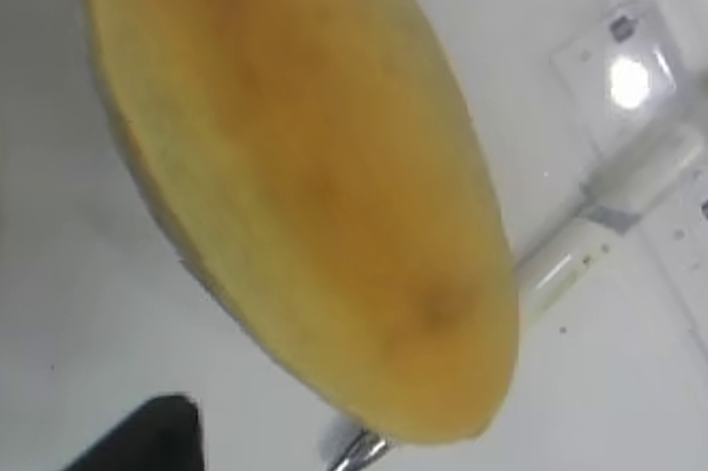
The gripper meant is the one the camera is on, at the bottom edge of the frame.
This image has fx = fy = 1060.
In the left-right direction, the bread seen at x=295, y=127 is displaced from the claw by 3.0 centimetres left.
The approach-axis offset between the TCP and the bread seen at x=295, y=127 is 5.9 centimetres.
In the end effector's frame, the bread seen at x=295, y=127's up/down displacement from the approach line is 2.2 centimetres up.
